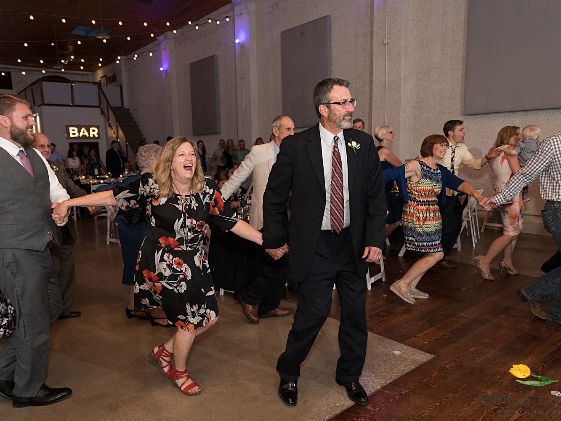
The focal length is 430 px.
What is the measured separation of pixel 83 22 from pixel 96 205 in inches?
508

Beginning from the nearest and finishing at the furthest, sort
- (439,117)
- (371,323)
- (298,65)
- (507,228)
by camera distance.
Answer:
(371,323), (507,228), (439,117), (298,65)

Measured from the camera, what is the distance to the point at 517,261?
17.0 feet

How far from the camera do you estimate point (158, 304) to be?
97.9 inches

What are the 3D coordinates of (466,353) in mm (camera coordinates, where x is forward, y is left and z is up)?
(2896, -1247, -958)

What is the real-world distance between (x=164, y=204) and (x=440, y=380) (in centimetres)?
189

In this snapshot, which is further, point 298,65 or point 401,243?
point 298,65

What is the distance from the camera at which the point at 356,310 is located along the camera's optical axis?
2.31 m

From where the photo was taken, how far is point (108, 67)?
64.0 feet

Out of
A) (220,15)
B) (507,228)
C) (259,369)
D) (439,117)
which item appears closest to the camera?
(259,369)

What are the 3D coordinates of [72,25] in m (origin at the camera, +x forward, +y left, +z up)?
(13.26, 6.41, 5.68)

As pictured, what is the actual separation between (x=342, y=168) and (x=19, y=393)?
212cm

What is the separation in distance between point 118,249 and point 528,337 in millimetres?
5361

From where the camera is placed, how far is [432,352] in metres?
2.93

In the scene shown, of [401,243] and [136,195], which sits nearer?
[136,195]

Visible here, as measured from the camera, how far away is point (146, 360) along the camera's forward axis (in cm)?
291

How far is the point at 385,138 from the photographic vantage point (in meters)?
4.79

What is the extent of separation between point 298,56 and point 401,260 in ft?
21.3

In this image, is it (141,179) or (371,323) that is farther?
(371,323)

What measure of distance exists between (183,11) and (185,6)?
51 cm

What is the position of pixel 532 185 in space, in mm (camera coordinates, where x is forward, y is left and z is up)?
(6803, -3951, 387)

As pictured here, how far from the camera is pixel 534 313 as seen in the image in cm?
349

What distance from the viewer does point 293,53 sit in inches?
403
